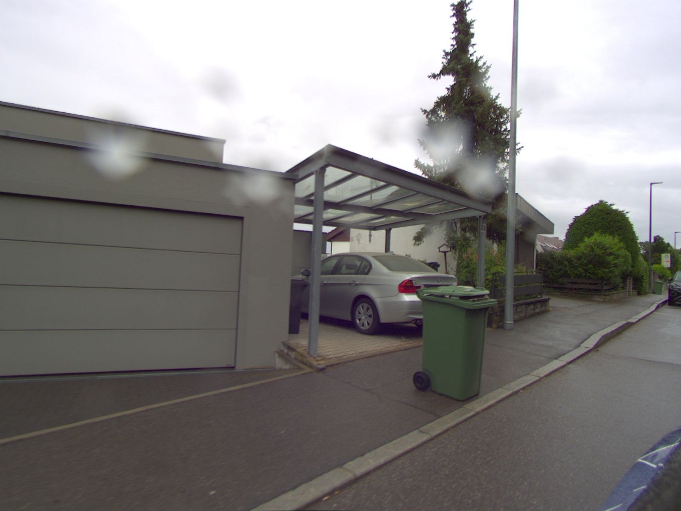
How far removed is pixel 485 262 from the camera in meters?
8.73

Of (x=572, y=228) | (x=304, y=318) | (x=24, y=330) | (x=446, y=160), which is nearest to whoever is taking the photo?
(x=24, y=330)

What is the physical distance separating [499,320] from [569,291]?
1169 centimetres

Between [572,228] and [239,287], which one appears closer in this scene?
[239,287]

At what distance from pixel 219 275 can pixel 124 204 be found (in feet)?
5.12

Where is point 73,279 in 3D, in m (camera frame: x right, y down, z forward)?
(-3.39, 0.29, 5.15)

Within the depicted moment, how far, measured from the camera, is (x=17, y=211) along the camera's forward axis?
192 inches

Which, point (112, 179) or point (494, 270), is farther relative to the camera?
point (494, 270)

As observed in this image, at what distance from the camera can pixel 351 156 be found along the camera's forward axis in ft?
18.6

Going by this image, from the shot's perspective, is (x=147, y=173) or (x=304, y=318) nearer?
(x=147, y=173)

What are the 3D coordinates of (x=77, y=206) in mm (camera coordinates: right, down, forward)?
(-3372, -603, 5180)

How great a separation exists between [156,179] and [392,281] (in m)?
3.91

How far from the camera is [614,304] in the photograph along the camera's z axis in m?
15.4

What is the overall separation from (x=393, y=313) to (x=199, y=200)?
136 inches

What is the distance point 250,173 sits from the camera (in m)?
6.15

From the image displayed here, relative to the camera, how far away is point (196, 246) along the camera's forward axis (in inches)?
231

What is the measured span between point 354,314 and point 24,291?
495 centimetres

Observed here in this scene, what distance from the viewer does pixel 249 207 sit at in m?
6.16

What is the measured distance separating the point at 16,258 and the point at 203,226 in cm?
228

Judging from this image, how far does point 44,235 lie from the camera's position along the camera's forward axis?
5.00 metres

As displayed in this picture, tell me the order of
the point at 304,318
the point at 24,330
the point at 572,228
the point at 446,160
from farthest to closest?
the point at 572,228, the point at 446,160, the point at 304,318, the point at 24,330

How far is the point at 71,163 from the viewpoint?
5.10 metres

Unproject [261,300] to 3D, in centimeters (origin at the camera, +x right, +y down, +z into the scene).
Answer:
(-118, 65, 621)
